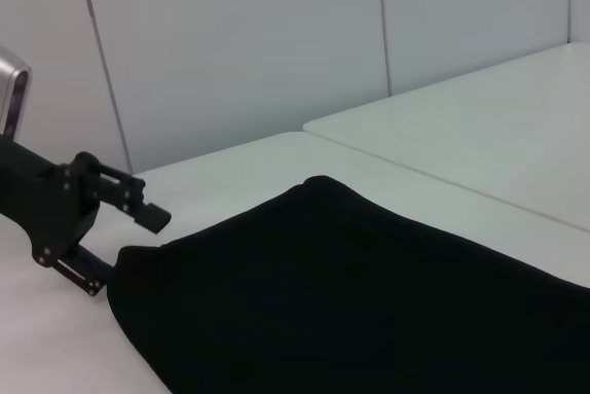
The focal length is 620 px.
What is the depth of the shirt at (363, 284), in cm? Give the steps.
True span ≈ 33.7 cm
Opposite edges: (108, 284), (578, 284)
Span in the image = 578 - 108 = 470 px
Depth = focal length · true span / span in the image = 620 · 33.7 / 470 = 44.5 cm
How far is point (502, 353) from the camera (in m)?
0.360
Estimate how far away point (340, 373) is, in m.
0.358
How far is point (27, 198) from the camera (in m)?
0.444
